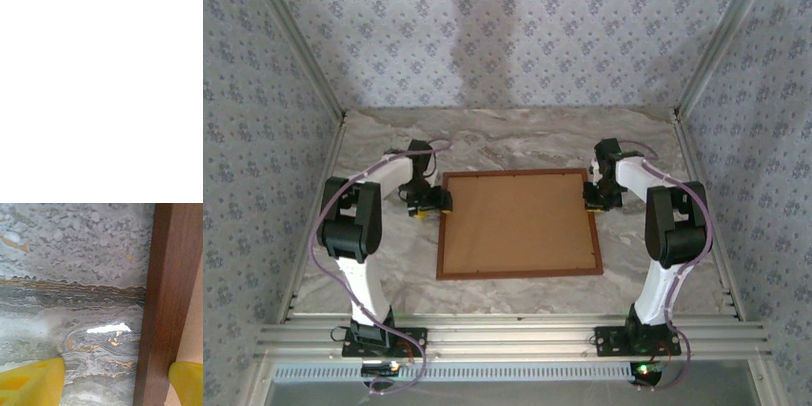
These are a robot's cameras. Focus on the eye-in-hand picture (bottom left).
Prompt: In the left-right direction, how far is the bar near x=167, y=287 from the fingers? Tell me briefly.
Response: To be in line with the bar near x=167, y=287, the fingertips should slide 1.8 cm right.

